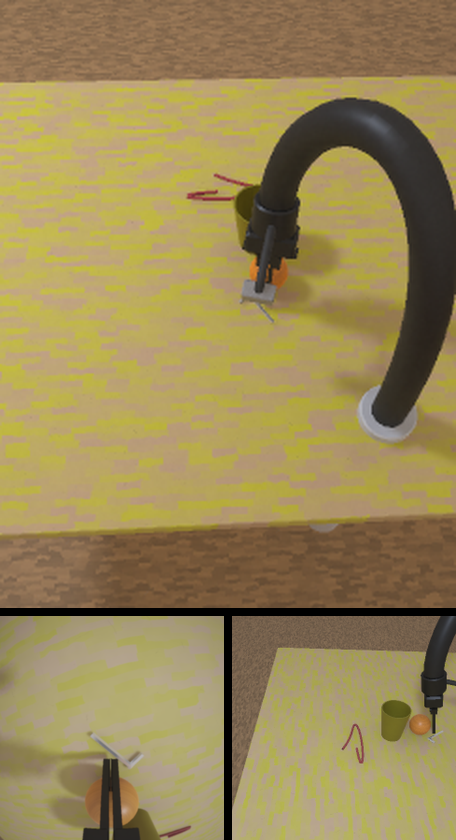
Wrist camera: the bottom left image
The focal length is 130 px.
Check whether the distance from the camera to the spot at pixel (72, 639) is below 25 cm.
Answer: yes
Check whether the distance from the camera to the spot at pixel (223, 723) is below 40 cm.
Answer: yes
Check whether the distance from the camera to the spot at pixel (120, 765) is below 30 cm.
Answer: yes
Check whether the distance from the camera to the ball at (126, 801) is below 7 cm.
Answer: no
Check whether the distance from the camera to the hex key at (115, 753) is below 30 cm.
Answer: yes
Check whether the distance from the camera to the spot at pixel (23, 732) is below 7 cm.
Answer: no
